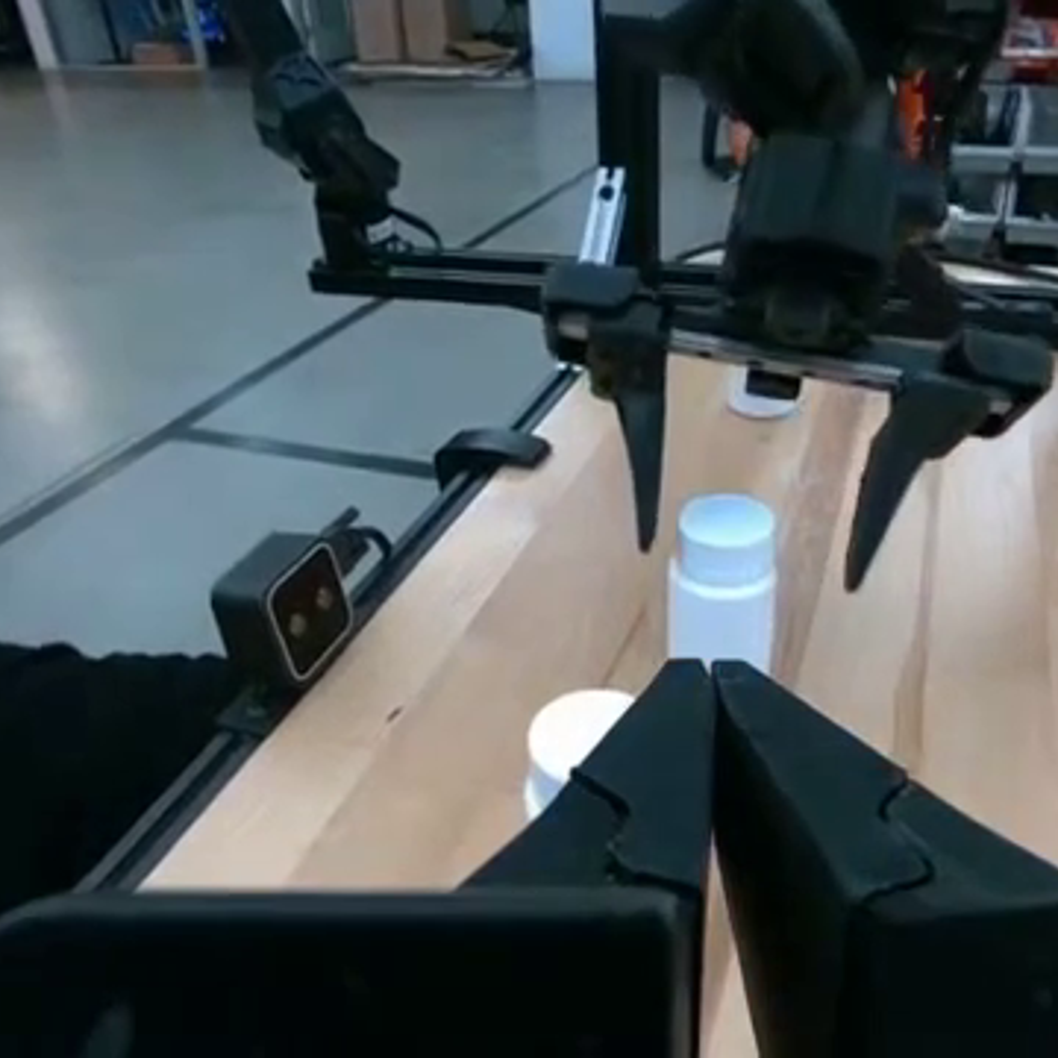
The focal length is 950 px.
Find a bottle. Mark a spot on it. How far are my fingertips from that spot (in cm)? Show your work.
Where the fingertips would meet: pixel (701, 696), depth: about 10.9 cm
Bottle: pixel (718, 568), depth: about 33.0 cm
Forward = object depth - fingertip depth = 33.0 - 10.9 = 22.1 cm
Right of the fingertips: about 2.7 cm
Down from the fingertips: about -0.7 cm
Distance = sqrt(forward^2 + right^2 + down^2) = sqrt(22.1^2 + 2.7^2 + (-0.7)^2) = 22.3 cm
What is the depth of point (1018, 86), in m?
2.057
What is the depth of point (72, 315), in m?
3.106
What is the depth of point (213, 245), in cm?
373.1
